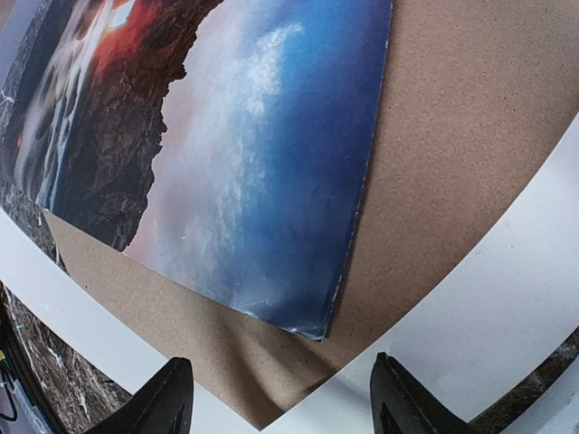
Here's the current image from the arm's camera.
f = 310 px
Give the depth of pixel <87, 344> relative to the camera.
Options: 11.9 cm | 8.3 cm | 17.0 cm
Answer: 17.0 cm
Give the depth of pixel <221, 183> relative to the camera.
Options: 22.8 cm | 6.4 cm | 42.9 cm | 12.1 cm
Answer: 12.1 cm
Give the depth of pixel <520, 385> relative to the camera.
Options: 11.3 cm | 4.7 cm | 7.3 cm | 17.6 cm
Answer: 7.3 cm
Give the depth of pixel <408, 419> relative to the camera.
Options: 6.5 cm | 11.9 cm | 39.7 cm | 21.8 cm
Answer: 6.5 cm
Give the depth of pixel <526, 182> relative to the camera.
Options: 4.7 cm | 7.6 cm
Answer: 7.6 cm
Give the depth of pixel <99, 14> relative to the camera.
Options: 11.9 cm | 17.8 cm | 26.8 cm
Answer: 17.8 cm
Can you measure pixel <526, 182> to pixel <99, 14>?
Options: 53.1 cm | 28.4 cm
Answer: 28.4 cm
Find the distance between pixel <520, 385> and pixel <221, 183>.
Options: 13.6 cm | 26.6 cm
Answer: 13.6 cm
